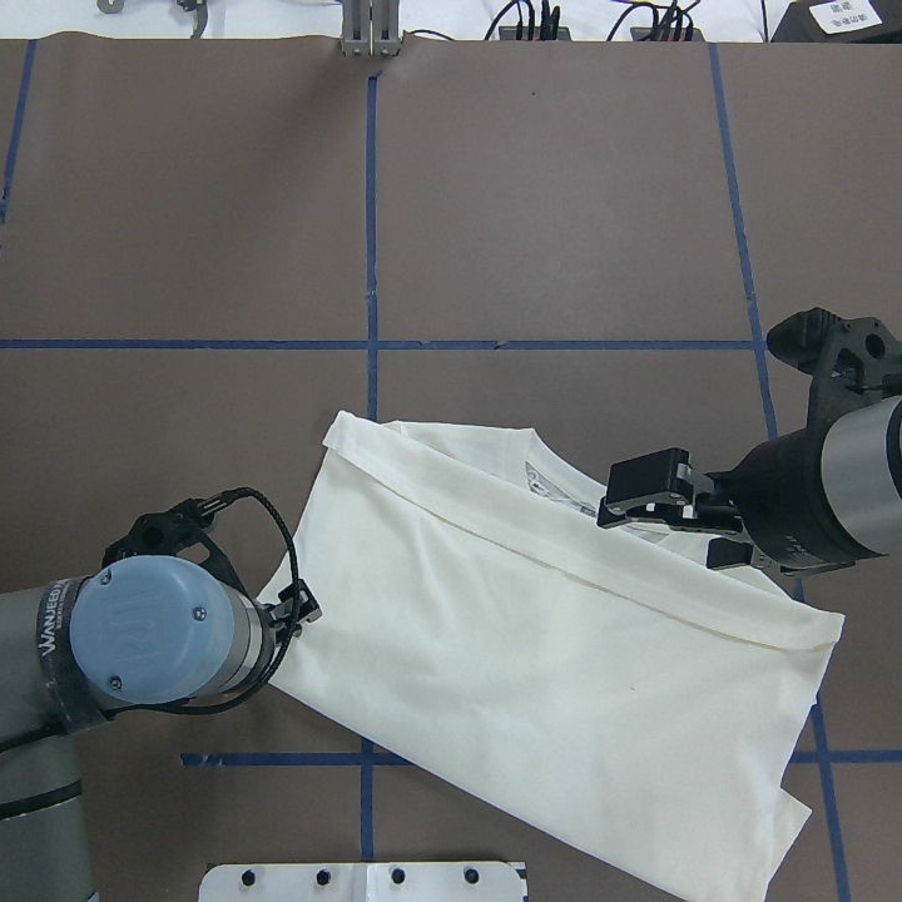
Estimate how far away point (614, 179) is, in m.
0.98
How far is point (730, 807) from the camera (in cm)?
72.6
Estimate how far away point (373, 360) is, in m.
0.89
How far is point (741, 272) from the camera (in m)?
0.94
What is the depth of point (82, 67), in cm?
101.8
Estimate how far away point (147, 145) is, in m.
0.98
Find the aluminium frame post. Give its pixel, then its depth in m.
(368, 28), 0.989 m
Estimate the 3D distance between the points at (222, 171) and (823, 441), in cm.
73.8
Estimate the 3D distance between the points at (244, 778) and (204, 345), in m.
0.42
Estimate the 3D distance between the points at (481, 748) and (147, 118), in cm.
76.7
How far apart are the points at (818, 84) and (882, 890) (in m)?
0.85
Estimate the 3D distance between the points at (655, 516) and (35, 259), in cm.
71.2
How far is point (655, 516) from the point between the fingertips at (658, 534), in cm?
6.9
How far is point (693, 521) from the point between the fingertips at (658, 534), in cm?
8.3
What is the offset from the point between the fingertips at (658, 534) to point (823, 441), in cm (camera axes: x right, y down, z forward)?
3.4, -6.3, -16.5
